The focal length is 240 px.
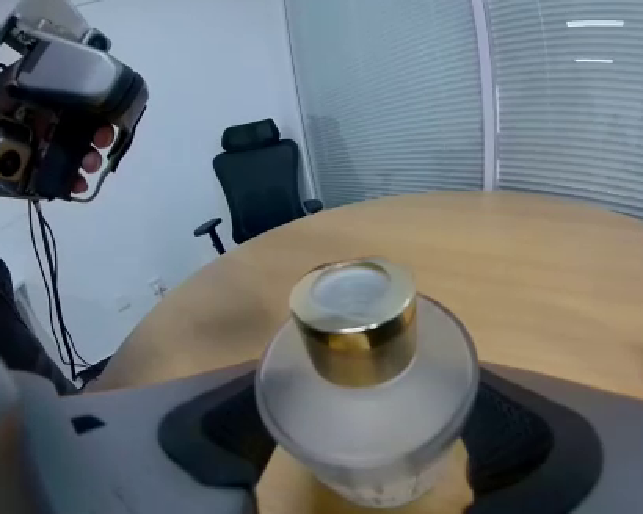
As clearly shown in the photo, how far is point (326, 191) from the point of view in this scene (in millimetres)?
1376

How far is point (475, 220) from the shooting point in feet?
1.332

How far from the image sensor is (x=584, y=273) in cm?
19.0

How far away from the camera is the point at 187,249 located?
57.11 inches

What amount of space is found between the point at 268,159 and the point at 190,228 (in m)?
0.638

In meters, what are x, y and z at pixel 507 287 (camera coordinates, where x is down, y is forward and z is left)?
(0.038, 0.220, -0.211)

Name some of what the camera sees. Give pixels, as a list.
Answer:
- small jar (363, 378)
- gold cap (355, 307)

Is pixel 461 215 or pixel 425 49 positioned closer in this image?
pixel 461 215

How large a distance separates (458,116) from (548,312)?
2.253 feet

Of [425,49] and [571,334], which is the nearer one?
[571,334]

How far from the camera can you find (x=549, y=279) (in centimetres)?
20.6

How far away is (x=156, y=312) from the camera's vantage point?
0.341 m

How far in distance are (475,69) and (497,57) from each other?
7.5cm

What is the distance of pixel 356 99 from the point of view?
0.902m

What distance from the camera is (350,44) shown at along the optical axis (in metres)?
0.793

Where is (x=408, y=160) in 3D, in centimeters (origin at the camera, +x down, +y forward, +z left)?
(-37.3, 82.5, -32.5)

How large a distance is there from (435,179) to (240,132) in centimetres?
115.1

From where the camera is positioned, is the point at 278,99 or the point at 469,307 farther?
the point at 278,99
